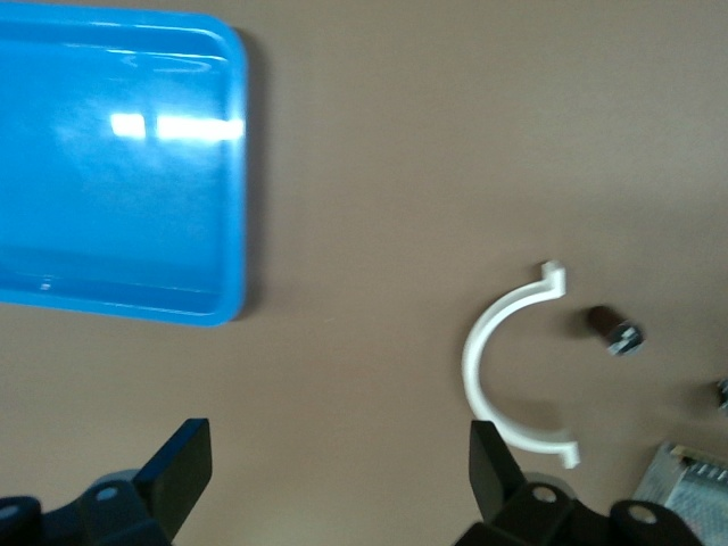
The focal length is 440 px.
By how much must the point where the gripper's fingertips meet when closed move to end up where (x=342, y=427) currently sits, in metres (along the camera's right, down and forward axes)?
(-0.015, 0.093, 0.293)

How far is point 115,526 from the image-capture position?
0.295 feet

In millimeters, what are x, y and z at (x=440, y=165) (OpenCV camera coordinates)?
(63, -97, 381)

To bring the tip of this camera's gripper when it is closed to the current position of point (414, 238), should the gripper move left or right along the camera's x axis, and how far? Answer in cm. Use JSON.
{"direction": "right", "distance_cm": 5.3}

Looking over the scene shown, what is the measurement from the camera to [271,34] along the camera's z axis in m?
0.368

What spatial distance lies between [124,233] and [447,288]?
0.316m

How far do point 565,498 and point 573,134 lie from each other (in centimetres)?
33.5

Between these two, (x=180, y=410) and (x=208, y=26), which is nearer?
(x=208, y=26)

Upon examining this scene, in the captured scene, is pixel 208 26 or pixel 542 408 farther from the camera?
pixel 542 408

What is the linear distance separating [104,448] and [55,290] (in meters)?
0.194

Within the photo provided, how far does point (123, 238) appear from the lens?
16.89 inches

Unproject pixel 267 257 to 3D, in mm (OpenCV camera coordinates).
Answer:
(-94, -19, 418)

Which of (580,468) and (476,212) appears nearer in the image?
(476,212)

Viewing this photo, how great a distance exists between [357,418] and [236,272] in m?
0.193

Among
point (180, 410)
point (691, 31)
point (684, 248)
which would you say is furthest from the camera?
point (180, 410)

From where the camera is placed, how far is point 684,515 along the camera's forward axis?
40.5 cm

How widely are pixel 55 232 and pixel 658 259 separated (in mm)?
568

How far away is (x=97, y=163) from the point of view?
1.356ft

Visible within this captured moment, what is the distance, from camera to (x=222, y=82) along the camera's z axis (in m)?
0.382

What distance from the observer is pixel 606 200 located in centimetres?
37.4

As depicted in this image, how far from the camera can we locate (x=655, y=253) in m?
0.380

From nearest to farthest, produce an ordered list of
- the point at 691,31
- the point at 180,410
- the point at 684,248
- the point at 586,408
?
the point at 691,31 < the point at 684,248 < the point at 586,408 < the point at 180,410

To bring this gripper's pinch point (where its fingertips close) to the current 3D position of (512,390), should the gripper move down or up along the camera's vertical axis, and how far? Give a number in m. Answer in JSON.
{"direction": "down", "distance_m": 0.047}

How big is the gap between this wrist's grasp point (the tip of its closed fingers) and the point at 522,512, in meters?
0.081

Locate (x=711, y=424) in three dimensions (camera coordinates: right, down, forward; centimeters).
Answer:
(32.6, 13.9, 41.5)

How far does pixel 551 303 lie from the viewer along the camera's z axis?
0.401 m

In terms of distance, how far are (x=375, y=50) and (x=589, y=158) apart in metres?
0.200
